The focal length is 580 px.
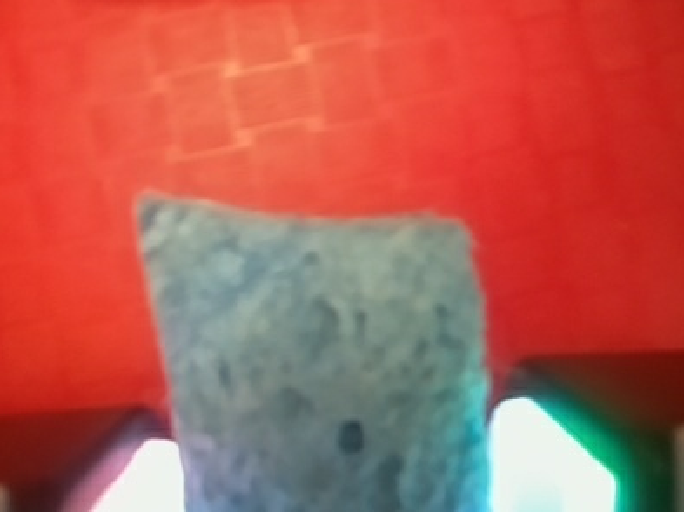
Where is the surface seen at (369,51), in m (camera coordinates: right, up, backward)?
(0.003, 0.022, -0.060)

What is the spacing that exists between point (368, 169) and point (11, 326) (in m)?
0.042

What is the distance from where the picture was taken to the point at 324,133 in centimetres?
6.1

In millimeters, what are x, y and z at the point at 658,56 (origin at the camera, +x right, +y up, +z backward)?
(34, 22, -61)

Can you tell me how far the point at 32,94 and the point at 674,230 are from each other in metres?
0.071

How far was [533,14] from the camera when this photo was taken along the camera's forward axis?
0.198 feet

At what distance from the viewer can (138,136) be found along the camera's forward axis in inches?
2.38

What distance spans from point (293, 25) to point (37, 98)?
0.094 feet

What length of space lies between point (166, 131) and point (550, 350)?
0.047 m

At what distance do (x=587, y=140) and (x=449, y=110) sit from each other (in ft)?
0.050

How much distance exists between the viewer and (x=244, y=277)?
0.056m

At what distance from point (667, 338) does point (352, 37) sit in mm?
47

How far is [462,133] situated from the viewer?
0.061 m

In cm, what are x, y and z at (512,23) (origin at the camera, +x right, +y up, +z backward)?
(1.8, 2.5, -6.0)

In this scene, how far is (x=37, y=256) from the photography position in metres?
0.061

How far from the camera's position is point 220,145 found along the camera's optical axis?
6.0 cm

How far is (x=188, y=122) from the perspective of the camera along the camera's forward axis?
0.198 ft

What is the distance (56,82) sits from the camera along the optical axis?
60 millimetres
